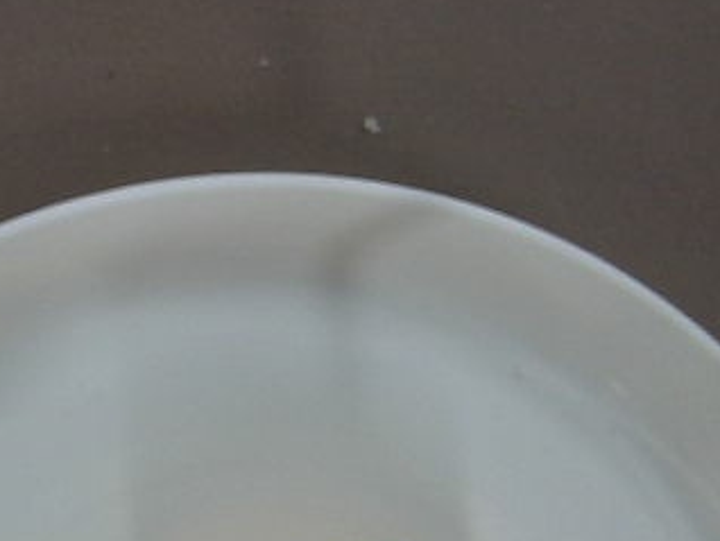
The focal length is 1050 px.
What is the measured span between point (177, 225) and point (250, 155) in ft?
0.068

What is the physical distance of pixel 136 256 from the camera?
0.472 feet

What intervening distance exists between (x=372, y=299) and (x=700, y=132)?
0.060 meters

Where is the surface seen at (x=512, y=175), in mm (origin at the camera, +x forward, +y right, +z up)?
(166, 23, 15)

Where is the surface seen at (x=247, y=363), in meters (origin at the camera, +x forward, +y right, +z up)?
(0.154, -0.016, -0.014)

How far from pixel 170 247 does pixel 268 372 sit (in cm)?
2.4

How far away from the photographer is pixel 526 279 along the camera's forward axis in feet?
0.497

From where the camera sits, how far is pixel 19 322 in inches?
5.60

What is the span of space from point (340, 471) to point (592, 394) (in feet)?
0.127

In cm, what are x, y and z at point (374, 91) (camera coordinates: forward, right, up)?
(16.2, 0.2, 2.7)

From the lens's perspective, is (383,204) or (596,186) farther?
(596,186)

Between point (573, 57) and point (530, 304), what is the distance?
0.041 m

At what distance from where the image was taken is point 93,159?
0.154 meters

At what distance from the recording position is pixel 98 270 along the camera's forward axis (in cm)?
14.3

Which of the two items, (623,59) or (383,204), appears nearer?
(383,204)

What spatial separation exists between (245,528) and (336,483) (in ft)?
0.050

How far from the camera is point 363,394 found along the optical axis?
15.8cm

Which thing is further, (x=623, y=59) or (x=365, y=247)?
(x=623, y=59)

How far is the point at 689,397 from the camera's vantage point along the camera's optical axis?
157mm

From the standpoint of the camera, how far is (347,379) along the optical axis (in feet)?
0.516

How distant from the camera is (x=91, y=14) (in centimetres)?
15.4
